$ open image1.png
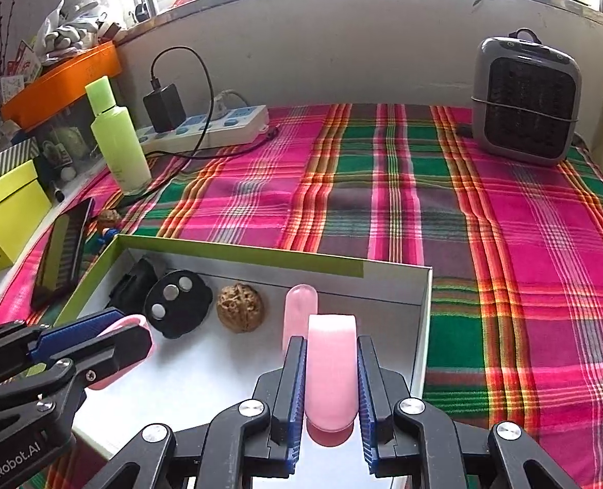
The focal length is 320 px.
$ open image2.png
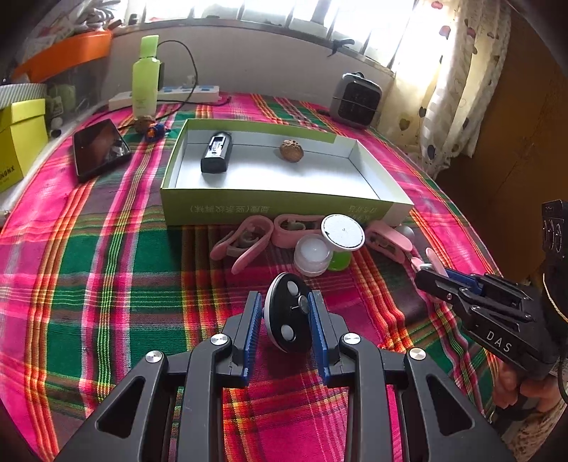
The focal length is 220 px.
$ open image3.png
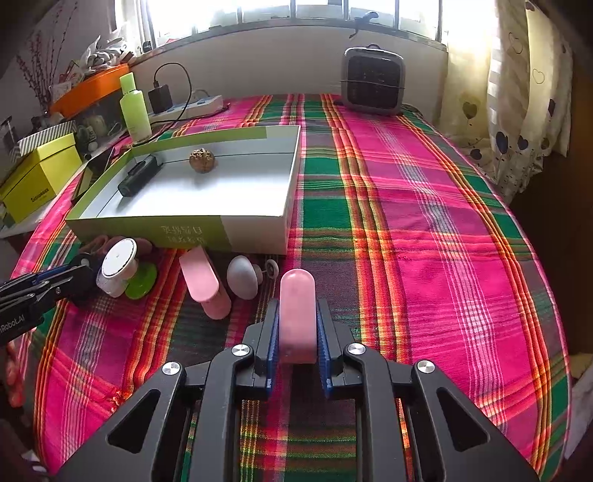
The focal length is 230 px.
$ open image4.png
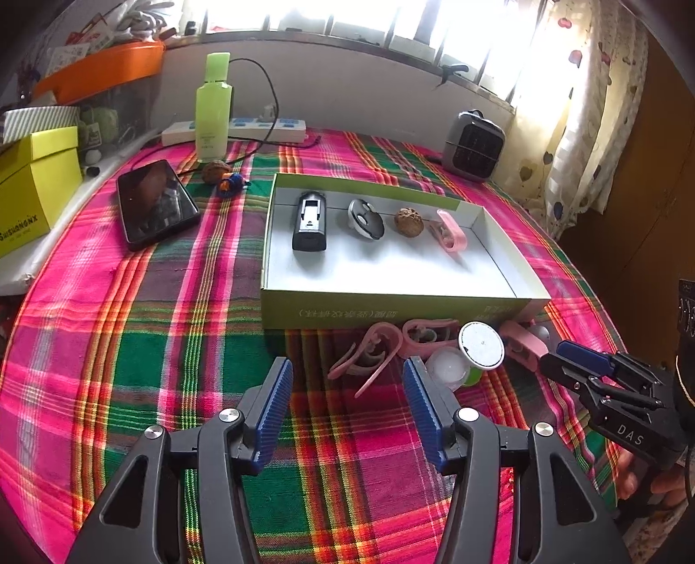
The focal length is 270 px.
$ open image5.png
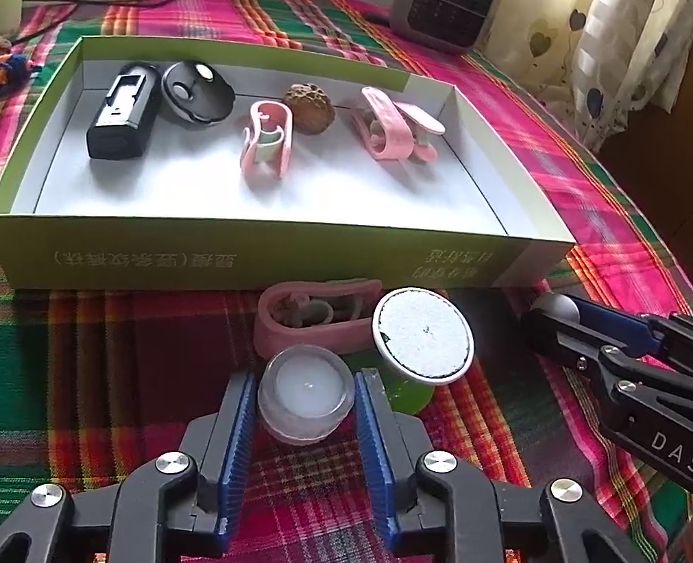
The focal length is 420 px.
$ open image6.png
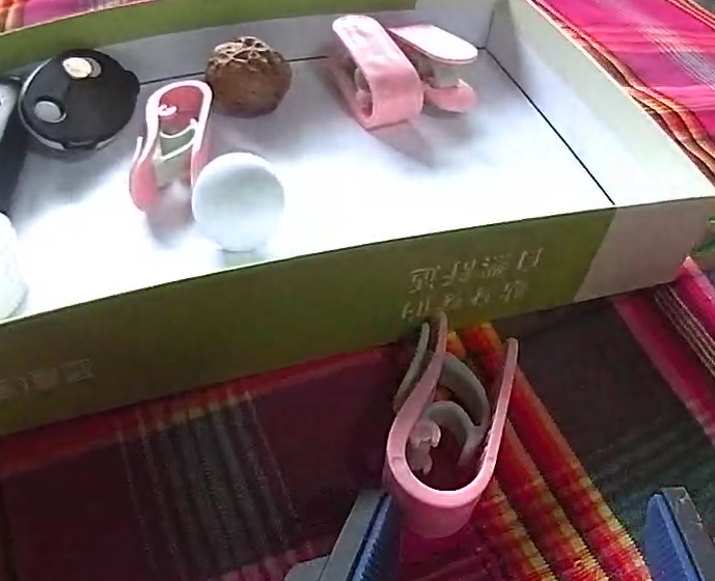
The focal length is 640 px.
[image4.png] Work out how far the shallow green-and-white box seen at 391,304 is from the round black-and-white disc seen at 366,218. 10.5 cm
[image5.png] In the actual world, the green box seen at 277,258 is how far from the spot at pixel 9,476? 11.1 cm
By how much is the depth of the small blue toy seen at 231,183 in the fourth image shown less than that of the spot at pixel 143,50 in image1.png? 25.7 cm
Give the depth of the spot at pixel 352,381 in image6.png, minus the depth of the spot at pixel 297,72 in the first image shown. -34.1 cm
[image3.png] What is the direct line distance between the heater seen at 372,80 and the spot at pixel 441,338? 40.5 cm
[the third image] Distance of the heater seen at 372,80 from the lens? 30.5 cm
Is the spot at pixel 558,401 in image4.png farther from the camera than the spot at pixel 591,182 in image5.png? no
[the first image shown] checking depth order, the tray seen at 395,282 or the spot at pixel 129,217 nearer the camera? the tray seen at 395,282
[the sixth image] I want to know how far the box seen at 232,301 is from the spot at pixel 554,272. 7.8 cm
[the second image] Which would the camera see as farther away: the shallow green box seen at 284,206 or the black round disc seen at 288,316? the shallow green box
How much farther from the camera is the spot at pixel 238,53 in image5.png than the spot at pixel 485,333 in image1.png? 4.8 cm
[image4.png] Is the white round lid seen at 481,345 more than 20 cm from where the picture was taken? no
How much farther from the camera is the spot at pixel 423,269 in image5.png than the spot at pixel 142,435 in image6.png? 2.7 cm
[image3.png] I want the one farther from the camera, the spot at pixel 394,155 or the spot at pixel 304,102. the spot at pixel 304,102
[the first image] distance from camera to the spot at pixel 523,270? 18.2 cm
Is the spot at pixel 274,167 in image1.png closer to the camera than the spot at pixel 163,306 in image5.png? no
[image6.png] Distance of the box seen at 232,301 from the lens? 12.8 cm
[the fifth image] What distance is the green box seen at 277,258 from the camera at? 13.7 cm
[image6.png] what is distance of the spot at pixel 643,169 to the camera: 17.9 cm
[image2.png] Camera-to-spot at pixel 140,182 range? 17.6 cm
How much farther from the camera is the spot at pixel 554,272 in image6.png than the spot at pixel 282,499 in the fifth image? 4.3 cm
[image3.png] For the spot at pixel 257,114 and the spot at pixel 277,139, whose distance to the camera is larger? the spot at pixel 257,114
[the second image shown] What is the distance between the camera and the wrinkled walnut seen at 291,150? 24.4 cm
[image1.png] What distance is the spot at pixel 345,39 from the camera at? 43.4 cm
